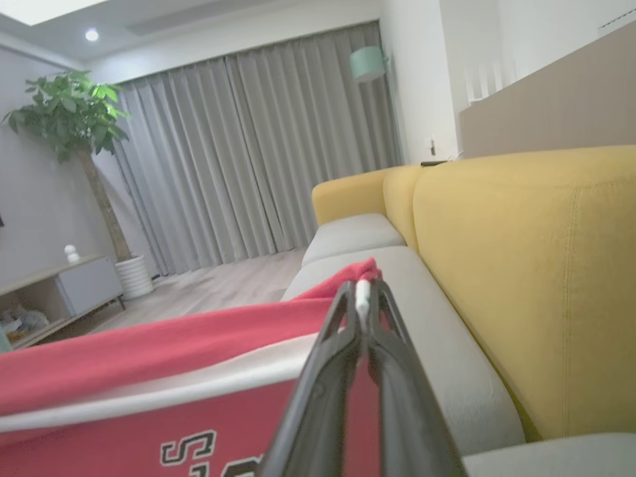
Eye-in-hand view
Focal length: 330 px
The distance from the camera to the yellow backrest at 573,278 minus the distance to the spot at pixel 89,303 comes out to -2.14 m.
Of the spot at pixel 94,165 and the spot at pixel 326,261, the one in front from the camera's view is the spot at pixel 326,261.
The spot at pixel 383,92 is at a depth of 3.34 m.
